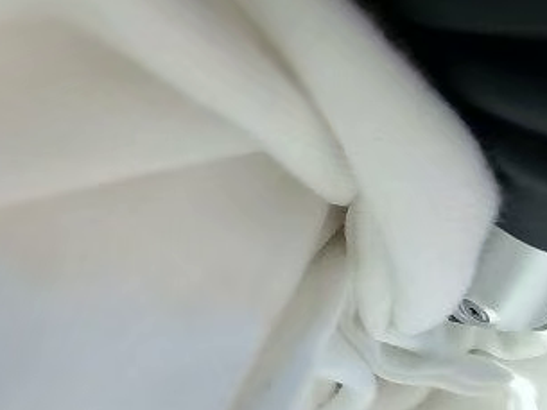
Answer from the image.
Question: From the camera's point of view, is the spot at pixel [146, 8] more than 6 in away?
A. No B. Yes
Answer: A

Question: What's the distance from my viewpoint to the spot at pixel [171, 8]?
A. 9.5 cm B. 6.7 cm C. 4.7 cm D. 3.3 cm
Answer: B

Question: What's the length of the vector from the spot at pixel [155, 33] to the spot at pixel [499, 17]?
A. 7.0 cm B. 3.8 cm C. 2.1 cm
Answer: B

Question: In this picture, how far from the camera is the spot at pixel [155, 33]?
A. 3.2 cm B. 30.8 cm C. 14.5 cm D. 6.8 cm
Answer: D

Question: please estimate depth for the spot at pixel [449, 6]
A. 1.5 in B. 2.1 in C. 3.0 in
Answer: B

